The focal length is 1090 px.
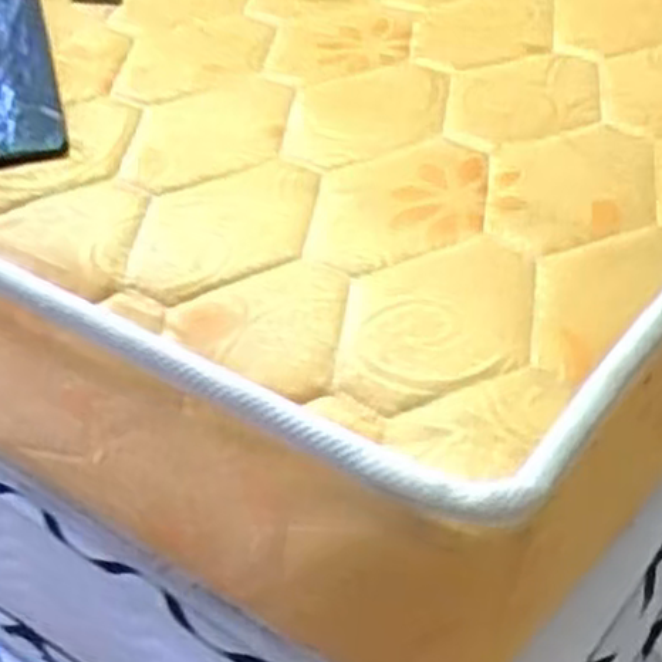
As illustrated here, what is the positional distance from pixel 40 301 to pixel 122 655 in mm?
311

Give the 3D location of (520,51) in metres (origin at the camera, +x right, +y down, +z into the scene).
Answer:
(0.142, -0.208, 0.839)

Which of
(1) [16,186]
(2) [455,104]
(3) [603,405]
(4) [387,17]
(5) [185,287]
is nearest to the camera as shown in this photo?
(3) [603,405]

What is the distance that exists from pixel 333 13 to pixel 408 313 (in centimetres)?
37.0

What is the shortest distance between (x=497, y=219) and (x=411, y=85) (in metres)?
0.164

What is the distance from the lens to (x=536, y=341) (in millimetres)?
599

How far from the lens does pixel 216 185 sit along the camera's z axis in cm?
71.1

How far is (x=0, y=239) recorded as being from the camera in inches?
27.31

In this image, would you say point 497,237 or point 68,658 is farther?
point 68,658

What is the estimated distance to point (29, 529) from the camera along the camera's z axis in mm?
782

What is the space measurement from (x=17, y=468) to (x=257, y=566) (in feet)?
0.794

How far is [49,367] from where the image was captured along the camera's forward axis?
0.664 meters

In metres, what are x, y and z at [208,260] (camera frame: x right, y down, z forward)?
(-0.074, -0.042, 0.658)

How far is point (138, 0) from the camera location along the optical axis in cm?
91.5

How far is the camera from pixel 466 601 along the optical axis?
1.799 feet

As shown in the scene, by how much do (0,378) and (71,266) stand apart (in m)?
0.098

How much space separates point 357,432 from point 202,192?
0.222 meters

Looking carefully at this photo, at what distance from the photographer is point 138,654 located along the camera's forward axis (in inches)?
30.90

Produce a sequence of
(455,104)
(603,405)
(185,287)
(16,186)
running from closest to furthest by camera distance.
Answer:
(603,405) < (185,287) < (16,186) < (455,104)

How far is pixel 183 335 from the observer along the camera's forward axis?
620mm

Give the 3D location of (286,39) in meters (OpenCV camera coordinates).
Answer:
(-0.035, -0.223, 0.856)

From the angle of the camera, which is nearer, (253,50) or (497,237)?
(497,237)

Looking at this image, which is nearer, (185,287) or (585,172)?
(185,287)
